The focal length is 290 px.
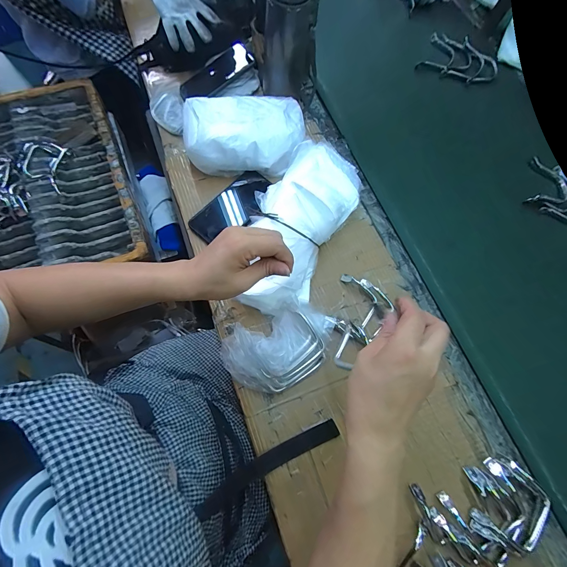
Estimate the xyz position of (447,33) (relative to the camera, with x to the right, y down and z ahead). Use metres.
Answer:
(0.412, -0.629, 0.728)

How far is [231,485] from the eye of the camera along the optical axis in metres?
0.36

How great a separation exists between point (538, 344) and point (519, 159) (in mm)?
383

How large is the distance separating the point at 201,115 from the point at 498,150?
0.62m

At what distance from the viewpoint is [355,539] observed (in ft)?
0.77

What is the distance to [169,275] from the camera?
31.7cm

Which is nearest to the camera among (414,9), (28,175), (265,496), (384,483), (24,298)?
(384,483)

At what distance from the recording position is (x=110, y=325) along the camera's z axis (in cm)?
100.8

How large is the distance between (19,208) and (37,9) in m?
0.50

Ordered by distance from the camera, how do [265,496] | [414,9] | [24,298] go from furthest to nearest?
[414,9] > [265,496] > [24,298]

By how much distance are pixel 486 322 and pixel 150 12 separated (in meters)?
1.11

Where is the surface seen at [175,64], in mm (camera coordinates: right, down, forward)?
(-236, -478, 633)

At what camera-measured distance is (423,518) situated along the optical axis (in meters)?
0.39

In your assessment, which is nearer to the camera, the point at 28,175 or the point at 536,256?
the point at 536,256

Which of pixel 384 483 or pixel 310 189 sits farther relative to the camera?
pixel 310 189

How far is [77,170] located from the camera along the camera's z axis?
2.242 feet

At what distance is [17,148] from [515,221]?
109.9 cm

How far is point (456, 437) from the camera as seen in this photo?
42.2 cm

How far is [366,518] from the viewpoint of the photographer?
0.770ft

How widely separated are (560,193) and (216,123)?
26.32 inches

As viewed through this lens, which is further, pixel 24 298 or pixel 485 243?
pixel 485 243

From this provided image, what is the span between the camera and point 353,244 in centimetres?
52.1

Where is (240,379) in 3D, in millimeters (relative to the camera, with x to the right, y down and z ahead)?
(-61, 135, 409)
